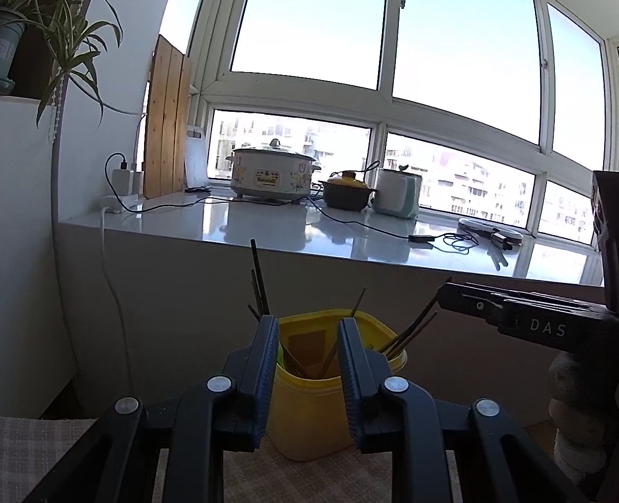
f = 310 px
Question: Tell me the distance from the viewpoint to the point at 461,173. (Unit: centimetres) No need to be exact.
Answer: 119cm.

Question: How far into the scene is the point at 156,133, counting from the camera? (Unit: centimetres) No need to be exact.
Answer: 69cm.

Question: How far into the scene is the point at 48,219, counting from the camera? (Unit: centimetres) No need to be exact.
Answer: 37cm.

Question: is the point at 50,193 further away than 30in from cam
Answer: No.

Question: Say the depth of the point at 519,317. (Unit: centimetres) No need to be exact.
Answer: 13cm.

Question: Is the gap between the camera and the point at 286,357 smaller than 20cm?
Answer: No.

